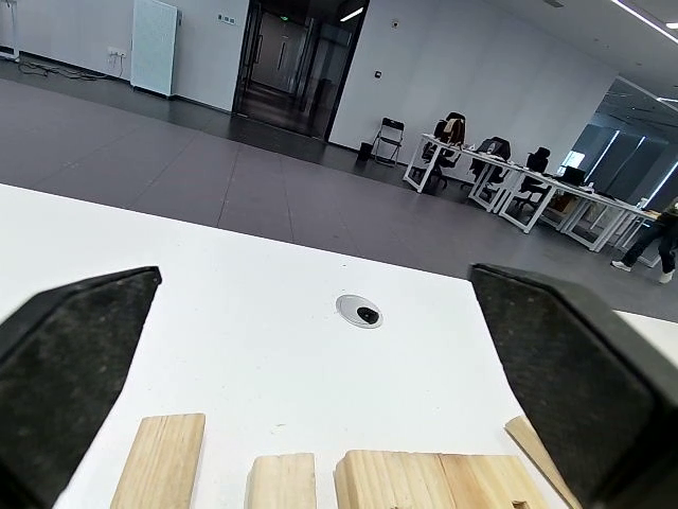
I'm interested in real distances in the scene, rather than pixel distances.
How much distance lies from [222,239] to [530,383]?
438mm

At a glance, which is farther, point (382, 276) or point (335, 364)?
point (382, 276)

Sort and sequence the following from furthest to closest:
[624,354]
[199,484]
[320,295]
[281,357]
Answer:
[320,295] > [281,357] > [199,484] > [624,354]

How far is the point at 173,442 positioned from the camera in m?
0.190

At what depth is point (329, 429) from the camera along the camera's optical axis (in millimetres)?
250

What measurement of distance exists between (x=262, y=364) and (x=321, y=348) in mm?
65

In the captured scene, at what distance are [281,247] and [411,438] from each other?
12.37 inches

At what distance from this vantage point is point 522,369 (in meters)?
0.074

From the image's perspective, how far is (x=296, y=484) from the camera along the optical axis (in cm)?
18.8

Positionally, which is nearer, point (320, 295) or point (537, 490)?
point (537, 490)

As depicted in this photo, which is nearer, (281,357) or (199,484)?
(199,484)

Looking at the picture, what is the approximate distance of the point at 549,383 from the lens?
65 millimetres

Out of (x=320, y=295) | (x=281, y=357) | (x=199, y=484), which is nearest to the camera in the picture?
(x=199, y=484)

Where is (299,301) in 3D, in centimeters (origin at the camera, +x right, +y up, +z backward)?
(-4.7, -4.0, -38.3)

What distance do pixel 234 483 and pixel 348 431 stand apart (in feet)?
0.300

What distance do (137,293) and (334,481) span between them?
196 millimetres

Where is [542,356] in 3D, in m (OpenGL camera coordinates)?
(0.043, -0.018, -0.067)

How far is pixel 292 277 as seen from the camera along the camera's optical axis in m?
0.423

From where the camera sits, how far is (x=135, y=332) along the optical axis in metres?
0.084

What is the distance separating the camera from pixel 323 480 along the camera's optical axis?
214 mm

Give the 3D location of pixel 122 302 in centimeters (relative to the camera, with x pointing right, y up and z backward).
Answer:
(-5.2, -0.8, -7.8)

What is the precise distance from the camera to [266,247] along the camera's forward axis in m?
0.471
